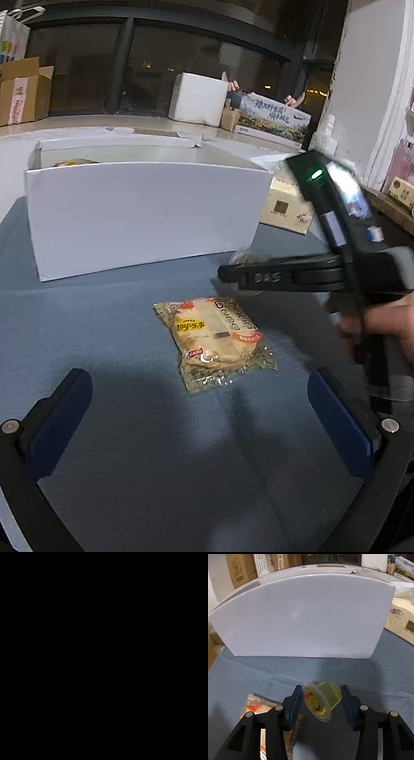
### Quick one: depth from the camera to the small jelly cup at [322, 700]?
approx. 9.7 centimeters

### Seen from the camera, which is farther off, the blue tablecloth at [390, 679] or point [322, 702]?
the blue tablecloth at [390, 679]

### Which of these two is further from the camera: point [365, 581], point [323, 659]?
point [323, 659]

